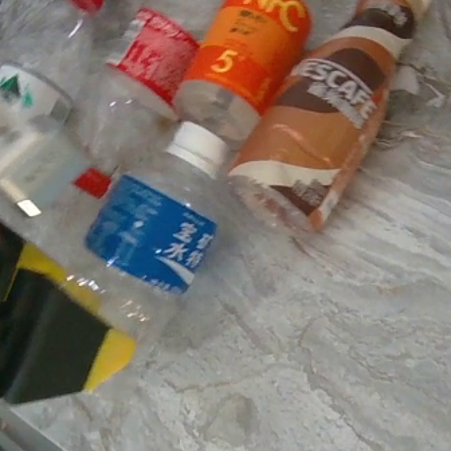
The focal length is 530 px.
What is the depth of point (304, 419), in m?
0.277
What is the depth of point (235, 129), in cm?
32.2
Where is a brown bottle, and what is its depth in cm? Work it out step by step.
Position in the image: (299, 159)
Endpoints: (297, 66), (382, 118)
Span in pixels = sqrt((382 - 297)**2 + (118 - 66)**2) = 100 px
Actual span ~ 5.2 cm
Depth = focal length * actual span / span in pixels = 530 * 5.2 / 100 = 27.6 cm
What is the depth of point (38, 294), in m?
0.230
